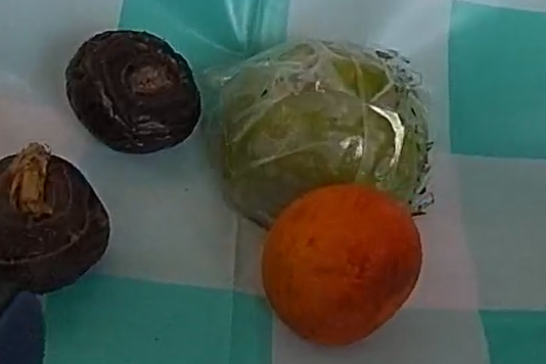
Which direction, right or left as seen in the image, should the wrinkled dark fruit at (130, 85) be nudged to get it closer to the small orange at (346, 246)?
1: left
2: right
2
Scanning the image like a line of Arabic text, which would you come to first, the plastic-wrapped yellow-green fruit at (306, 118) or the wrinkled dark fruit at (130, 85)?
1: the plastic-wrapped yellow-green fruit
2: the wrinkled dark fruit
1
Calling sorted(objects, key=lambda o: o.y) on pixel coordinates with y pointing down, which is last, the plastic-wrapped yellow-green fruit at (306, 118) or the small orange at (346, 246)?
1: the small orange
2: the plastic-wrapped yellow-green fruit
1
